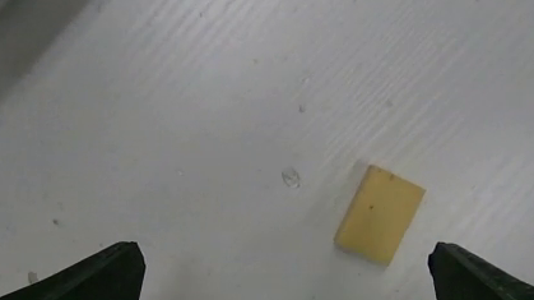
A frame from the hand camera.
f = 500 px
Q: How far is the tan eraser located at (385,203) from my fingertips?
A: About 5.0cm.
